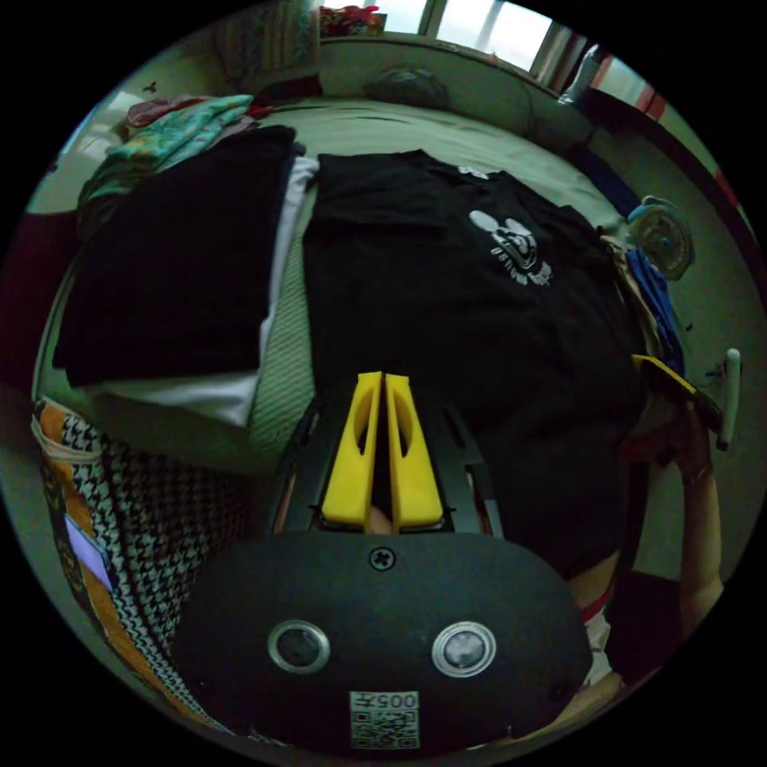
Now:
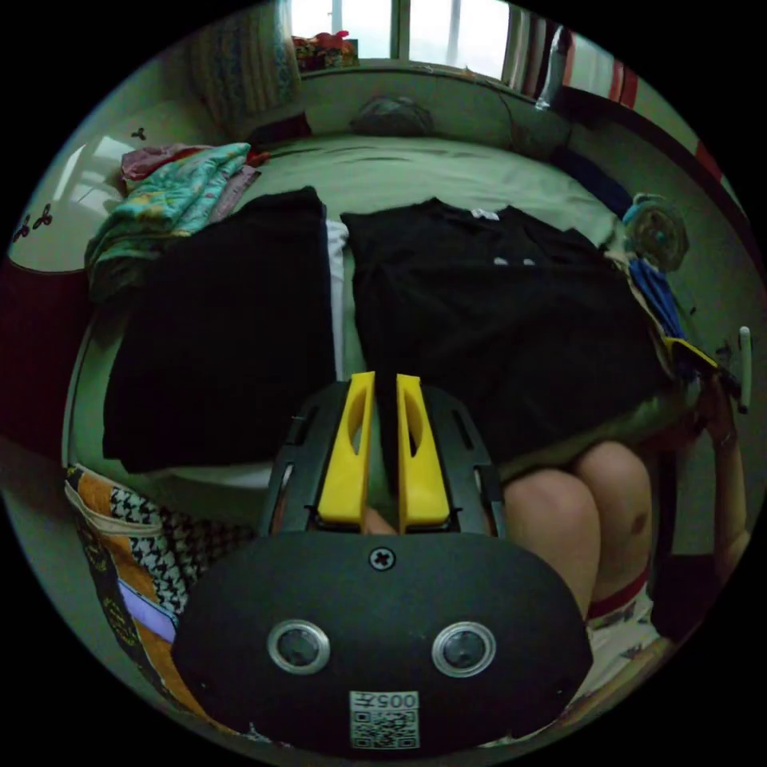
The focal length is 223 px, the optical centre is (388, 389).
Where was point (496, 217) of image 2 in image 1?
[485, 177]
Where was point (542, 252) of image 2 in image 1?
[531, 218]
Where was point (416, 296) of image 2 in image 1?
[372, 226]
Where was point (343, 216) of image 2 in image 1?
[320, 155]
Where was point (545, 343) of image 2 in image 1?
[516, 297]
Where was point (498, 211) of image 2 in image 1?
[489, 173]
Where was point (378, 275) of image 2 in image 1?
[336, 205]
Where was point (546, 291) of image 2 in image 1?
[527, 249]
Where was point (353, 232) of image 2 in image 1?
[324, 168]
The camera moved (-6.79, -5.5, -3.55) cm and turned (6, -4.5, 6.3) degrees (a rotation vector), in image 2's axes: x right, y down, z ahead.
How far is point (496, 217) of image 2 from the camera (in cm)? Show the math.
In image 1: (485, 177)
Lens distortion: too large to triangulate
Estimated depth ≈ 44.0 cm
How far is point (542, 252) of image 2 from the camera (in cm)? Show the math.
In image 1: (531, 218)
Lens distortion: too large to triangulate
Estimated depth ≈ 41.0 cm
